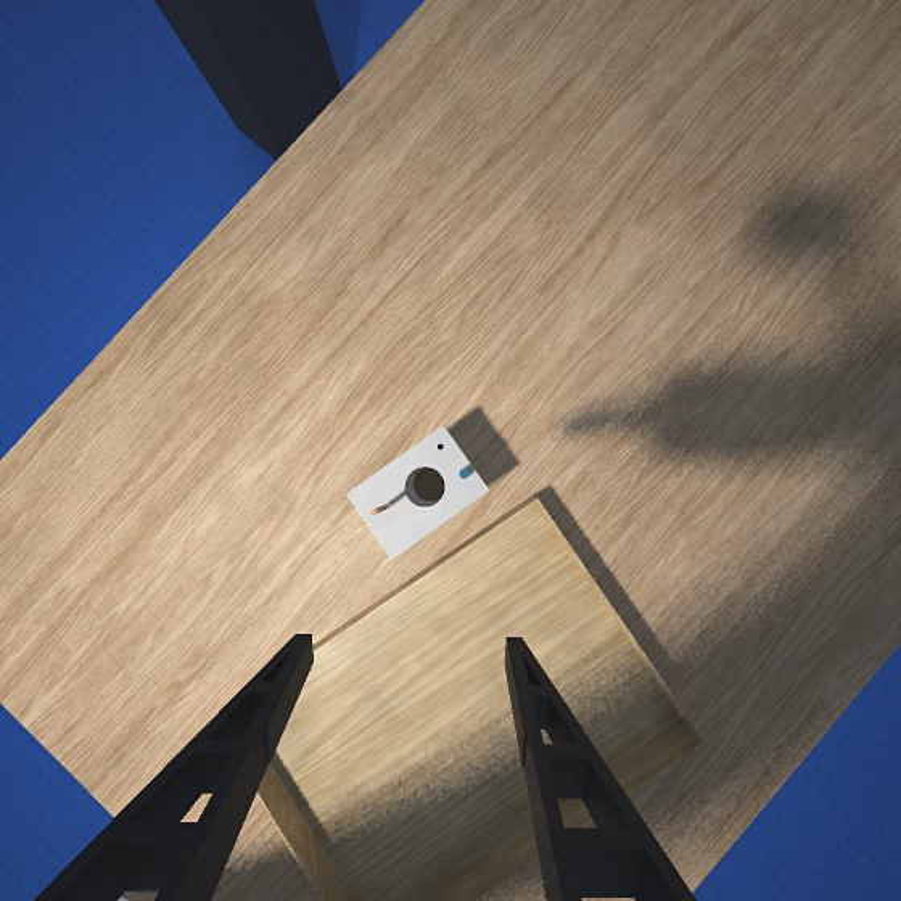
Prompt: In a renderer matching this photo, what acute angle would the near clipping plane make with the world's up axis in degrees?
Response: 87

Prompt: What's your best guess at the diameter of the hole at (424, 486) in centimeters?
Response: 3

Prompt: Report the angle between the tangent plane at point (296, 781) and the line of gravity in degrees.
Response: 90

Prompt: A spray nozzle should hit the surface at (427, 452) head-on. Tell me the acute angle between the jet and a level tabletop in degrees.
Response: 90

